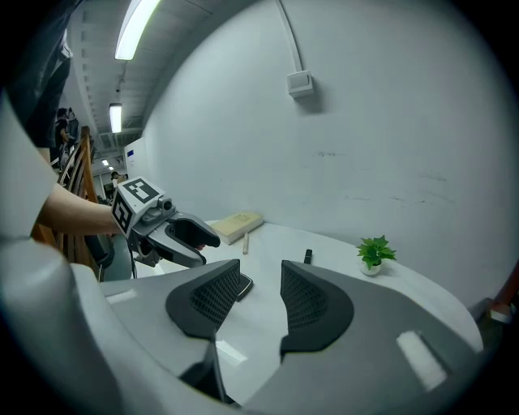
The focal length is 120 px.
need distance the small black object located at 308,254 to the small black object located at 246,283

Around 204 mm.

